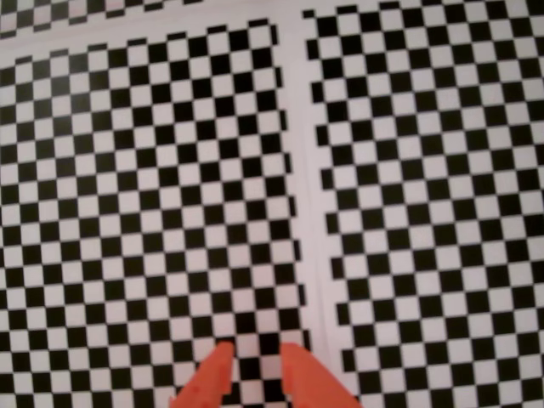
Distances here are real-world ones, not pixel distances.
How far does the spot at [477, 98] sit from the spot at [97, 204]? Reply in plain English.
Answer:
Straight-line distance, the spot at [97, 204] to the spot at [477, 98]: 4.7 inches.
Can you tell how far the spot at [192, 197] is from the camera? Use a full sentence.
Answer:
The spot at [192, 197] lies at roughly 3.5 inches from the camera.
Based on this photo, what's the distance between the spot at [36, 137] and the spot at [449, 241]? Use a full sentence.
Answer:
A string stretched from the spot at [36, 137] to the spot at [449, 241] would measure 5.1 inches.
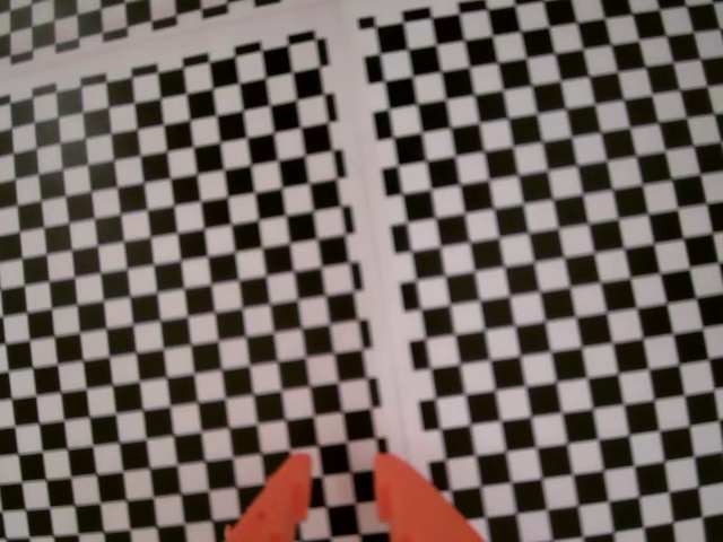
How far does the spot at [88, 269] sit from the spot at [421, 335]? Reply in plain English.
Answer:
Straight-line distance, the spot at [421, 335] to the spot at [88, 269]: 3.1 inches.
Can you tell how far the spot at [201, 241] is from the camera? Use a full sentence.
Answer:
The spot at [201, 241] lies at roughly 3.6 inches from the camera.
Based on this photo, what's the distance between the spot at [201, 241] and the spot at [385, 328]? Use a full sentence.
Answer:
A string stretched from the spot at [201, 241] to the spot at [385, 328] would measure 1.8 inches.
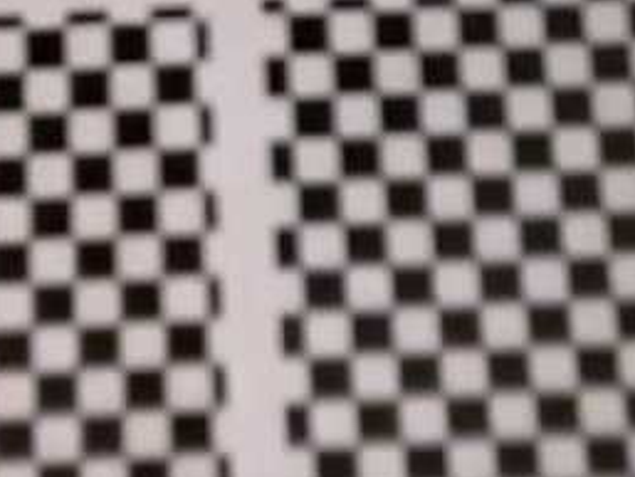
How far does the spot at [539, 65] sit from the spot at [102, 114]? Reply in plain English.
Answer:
Straight-line distance, the spot at [102, 114] to the spot at [539, 65]: 2.6 inches.
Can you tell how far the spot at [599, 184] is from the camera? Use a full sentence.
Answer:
The spot at [599, 184] lies at roughly 5.4 inches from the camera.
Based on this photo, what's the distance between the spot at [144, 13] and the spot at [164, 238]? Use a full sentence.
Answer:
A string stretched from the spot at [144, 13] to the spot at [164, 238] would measure 1.3 inches.
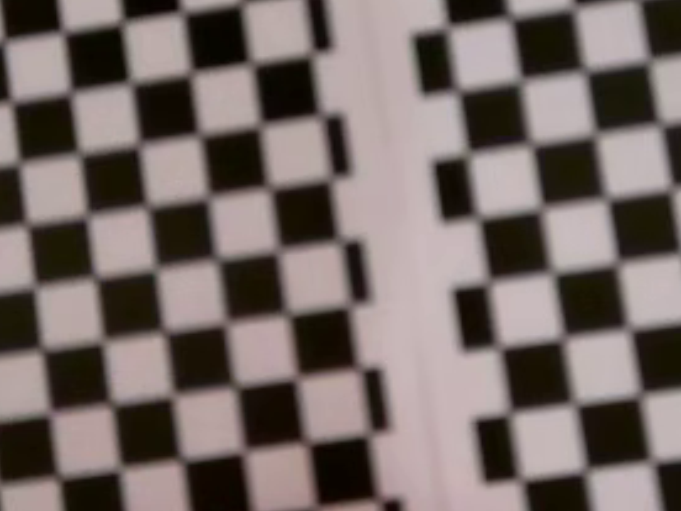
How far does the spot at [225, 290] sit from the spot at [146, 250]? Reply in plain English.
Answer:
Straight-line distance, the spot at [146, 250] to the spot at [225, 290]: 0.4 inches.
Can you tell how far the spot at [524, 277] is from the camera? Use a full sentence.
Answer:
The spot at [524, 277] lies at roughly 3.5 inches from the camera.
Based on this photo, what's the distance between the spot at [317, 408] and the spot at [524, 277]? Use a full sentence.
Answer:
A string stretched from the spot at [317, 408] to the spot at [524, 277] would measure 1.0 inches.
